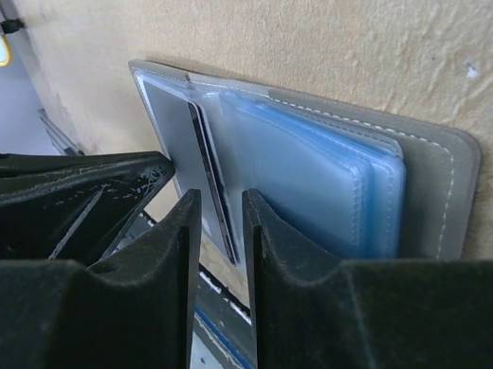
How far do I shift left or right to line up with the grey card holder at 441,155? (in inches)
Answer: Approximately 1.8 inches to the right.
